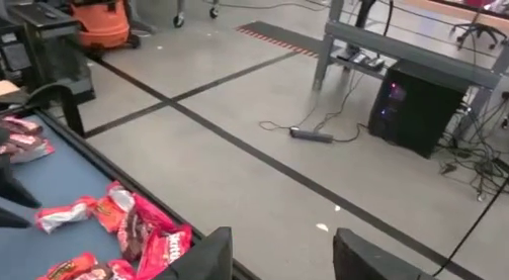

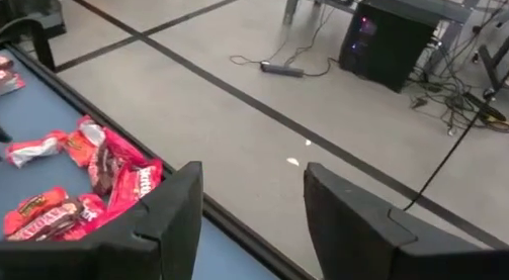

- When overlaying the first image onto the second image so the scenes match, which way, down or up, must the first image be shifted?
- Up.
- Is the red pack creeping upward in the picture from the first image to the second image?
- Yes.
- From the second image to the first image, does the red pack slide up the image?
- No.
